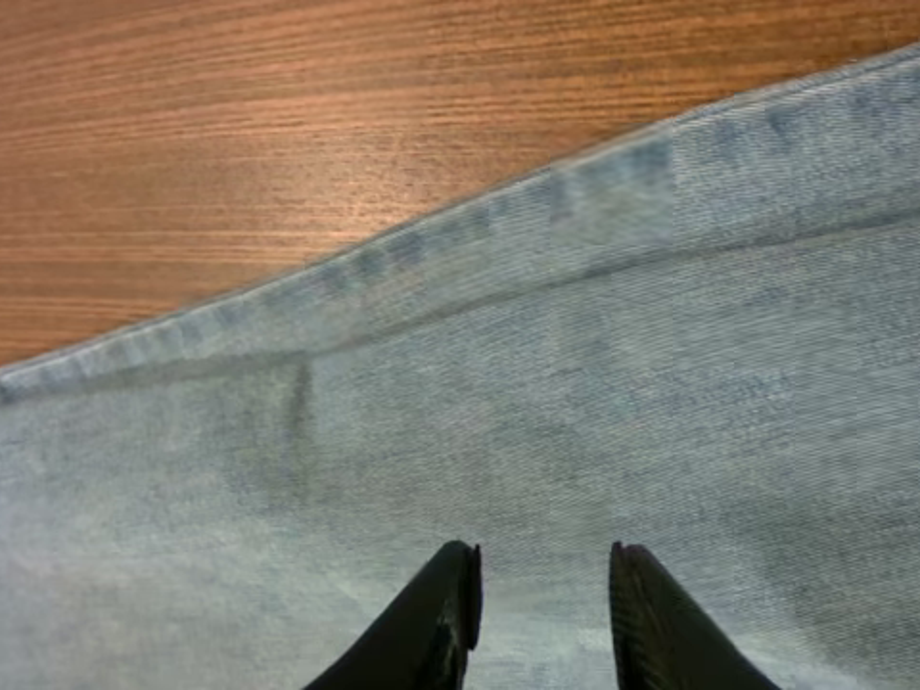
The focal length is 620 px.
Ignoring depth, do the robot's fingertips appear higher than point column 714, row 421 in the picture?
No.
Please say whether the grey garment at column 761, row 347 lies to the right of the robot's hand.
Yes.
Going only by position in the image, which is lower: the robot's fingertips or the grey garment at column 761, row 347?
The robot's fingertips.
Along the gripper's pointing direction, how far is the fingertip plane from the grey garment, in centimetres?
6.2
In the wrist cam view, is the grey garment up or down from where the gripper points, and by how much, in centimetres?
0.9 up
